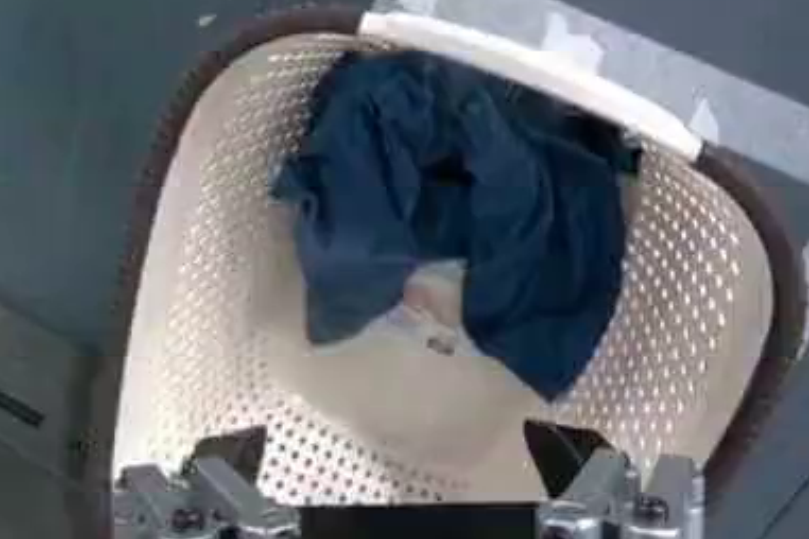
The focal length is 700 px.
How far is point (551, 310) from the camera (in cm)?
46.4
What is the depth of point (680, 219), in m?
0.350
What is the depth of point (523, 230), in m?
0.428
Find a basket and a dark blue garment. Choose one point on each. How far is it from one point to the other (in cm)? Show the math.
Basket: at (224, 262), depth ≈ 41.1 cm
Dark blue garment: at (466, 200), depth ≈ 42.9 cm
Gap across the image ≈ 14.9 cm
Depth gap = 42.9 − 41.1 = 1.8 cm
Straight-line distance = √(gap across the image² + depth gap²) = √(14.9² + 1.8²) = 15.0 cm
